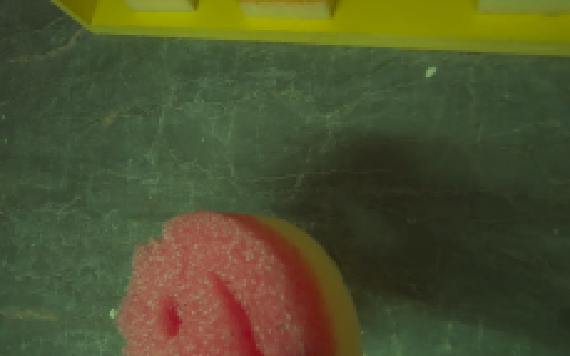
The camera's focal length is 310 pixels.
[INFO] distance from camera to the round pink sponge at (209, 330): 11 cm
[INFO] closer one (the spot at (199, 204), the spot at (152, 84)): The spot at (199, 204)
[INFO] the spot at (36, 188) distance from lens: 31 cm
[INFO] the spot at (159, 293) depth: 13 cm
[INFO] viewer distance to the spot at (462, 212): 18 cm
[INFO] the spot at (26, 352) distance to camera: 26 cm
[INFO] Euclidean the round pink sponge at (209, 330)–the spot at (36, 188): 30 cm
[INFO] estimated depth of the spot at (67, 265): 27 cm
